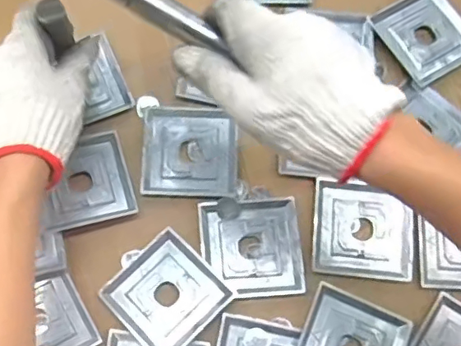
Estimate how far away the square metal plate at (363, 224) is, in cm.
50.7
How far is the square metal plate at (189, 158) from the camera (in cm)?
53.2
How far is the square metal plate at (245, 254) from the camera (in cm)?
50.7
